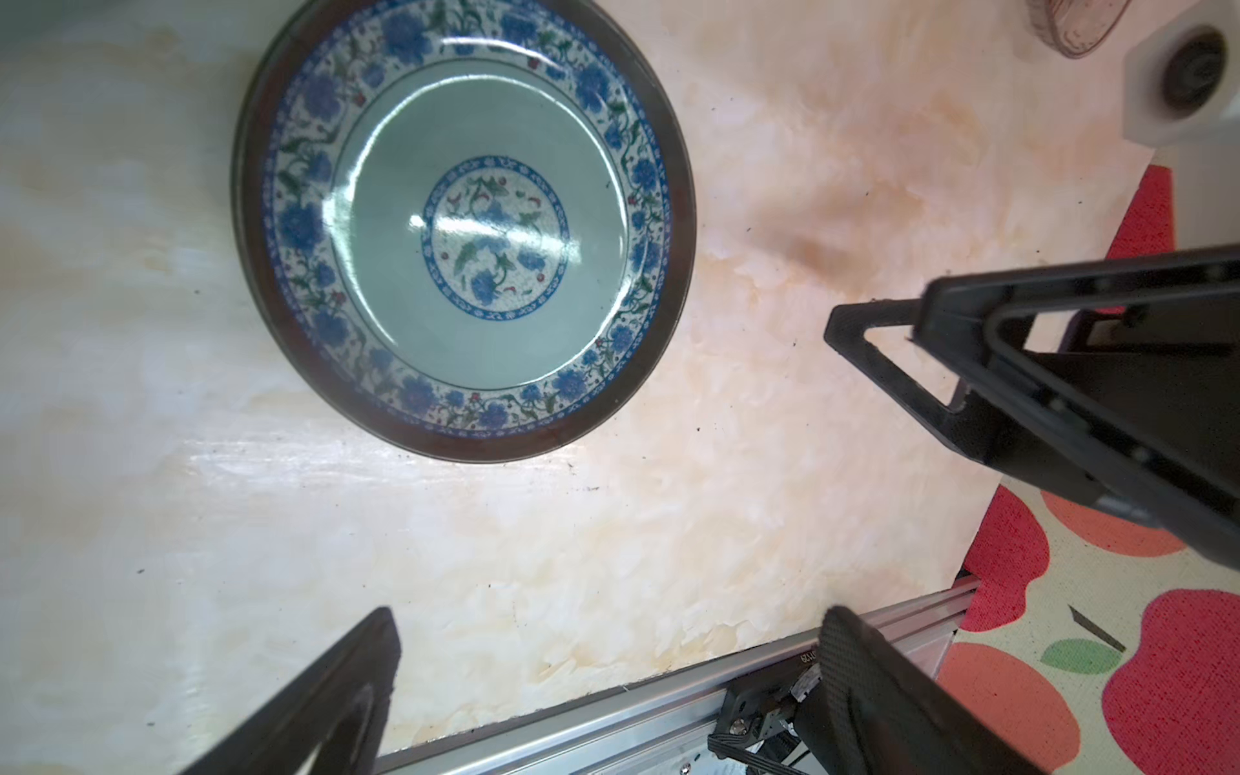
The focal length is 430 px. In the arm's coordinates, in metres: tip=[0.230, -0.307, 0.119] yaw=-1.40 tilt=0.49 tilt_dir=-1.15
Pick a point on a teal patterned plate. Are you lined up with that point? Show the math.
Teal patterned plate: pixel (463, 227)
Going straight down, the gripper lands at: (499, 442)
Error right in the image: about -0.003 m
Error up in the image: about 0.075 m
Image right, in the arm's axes = (cos(yaw), sin(yaw)) = (cos(-1.40), sin(-1.40)) = (0.170, -0.985)
Image up, in the arm's axes = (-sin(yaw), cos(yaw)) = (0.985, 0.170)
Move = error right * image right + error up * image up = -0.003 * (0.170, -0.985) + 0.075 * (0.985, 0.170) = (0.073, 0.016) m
Goal = tip + move = (0.230, -0.307) + (0.073, 0.016) = (0.303, -0.291) m
Length of the move = sqrt(0.073^2 + 0.016^2) = 0.075 m
Lined up (within 0.02 m)? 0.075 >= 0.02, so no
